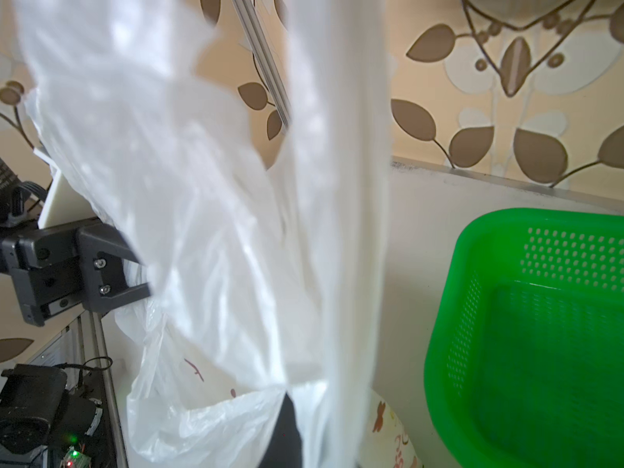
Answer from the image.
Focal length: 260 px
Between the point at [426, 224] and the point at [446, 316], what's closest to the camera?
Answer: the point at [446, 316]
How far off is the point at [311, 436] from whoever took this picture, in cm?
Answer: 6.9 cm
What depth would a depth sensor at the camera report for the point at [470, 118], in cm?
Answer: 45.3 cm
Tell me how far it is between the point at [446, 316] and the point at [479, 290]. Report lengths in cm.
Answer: 9.8 cm
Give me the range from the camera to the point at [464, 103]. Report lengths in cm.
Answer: 44.1 cm
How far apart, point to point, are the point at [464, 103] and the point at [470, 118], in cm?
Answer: 2.8 cm
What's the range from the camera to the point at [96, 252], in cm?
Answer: 19.3 cm
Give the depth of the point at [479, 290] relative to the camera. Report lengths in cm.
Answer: 34.1 cm
